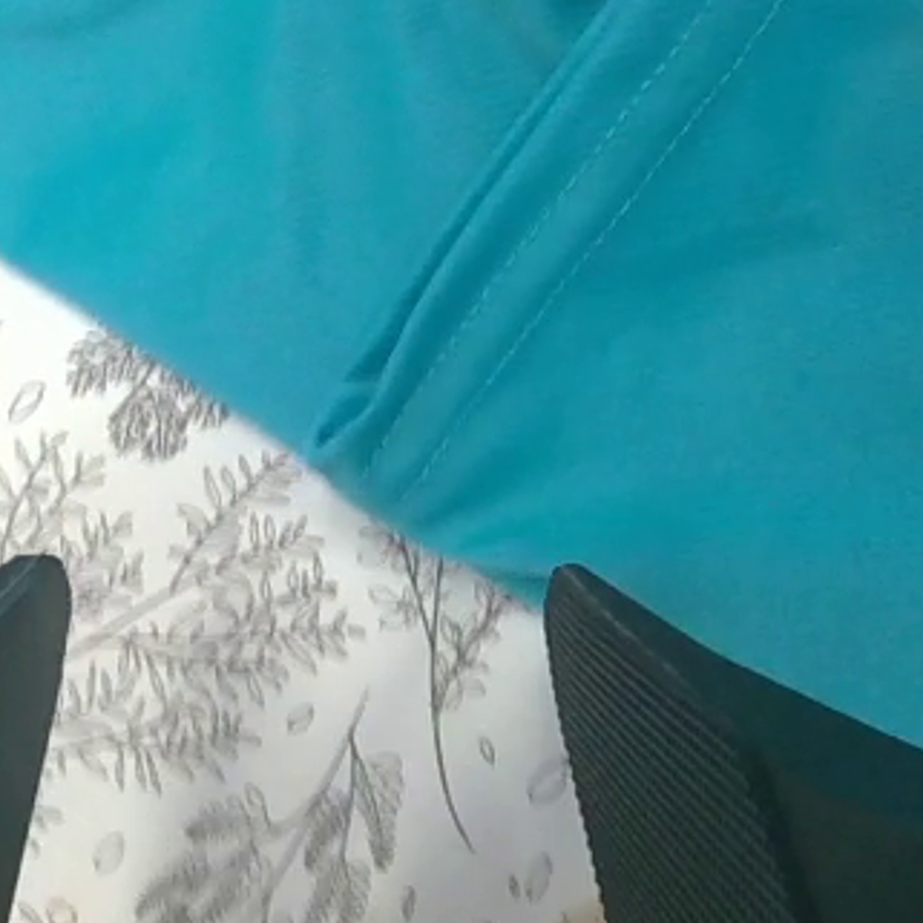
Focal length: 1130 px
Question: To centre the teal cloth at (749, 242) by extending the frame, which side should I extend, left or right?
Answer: right

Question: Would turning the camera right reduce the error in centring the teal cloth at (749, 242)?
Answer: yes

